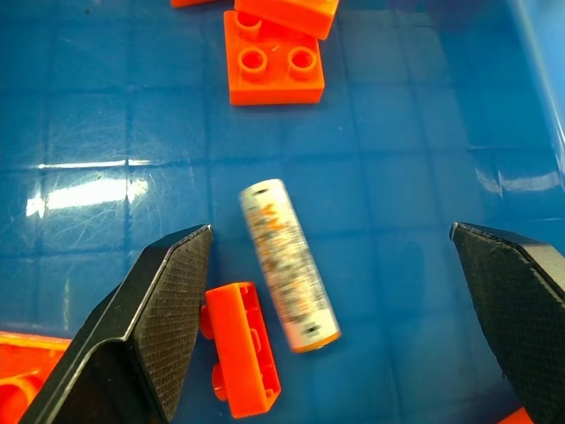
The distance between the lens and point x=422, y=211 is 12.6 cm.
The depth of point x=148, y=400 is 6.4 cm.
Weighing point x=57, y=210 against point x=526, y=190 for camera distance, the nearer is point x=57, y=210.
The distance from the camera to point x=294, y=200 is 12.1 cm.
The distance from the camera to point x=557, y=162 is 13.8 cm.
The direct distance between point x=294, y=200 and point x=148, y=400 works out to 7.5 cm.
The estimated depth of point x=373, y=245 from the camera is 12.0 cm.
